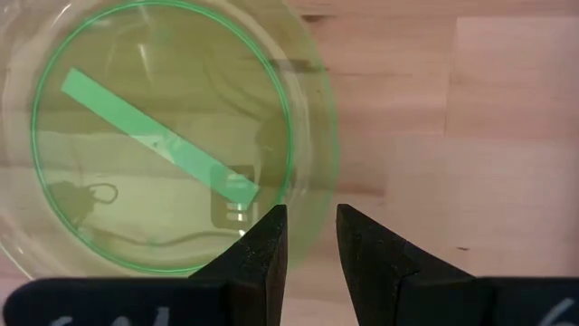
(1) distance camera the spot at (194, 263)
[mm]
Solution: 136 mm
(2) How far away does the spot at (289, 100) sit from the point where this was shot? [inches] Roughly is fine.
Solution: 5 in
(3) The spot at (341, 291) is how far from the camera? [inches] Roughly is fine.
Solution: 5 in
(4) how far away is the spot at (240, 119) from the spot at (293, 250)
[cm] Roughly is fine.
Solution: 6 cm
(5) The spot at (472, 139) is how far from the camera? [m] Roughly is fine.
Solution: 0.12 m
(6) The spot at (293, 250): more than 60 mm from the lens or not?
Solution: yes
